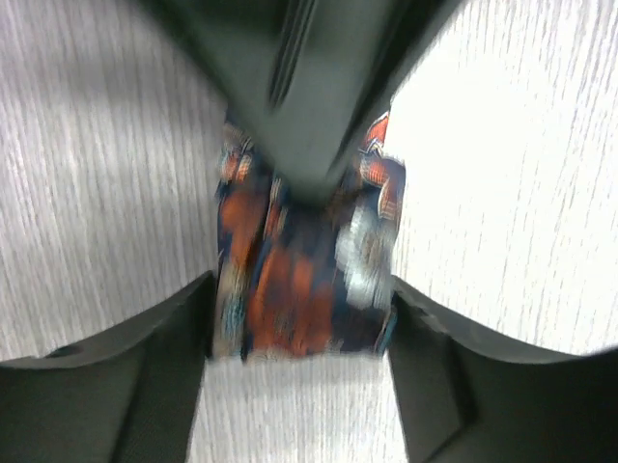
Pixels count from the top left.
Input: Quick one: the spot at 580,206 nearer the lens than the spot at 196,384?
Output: No
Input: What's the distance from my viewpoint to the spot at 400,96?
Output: ~13.7 cm
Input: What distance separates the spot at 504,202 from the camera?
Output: ~15.2 cm
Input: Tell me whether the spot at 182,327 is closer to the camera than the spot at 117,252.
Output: Yes
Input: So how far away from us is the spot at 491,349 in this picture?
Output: ~7.4 cm
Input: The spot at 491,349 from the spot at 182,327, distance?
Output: ~7.6 cm
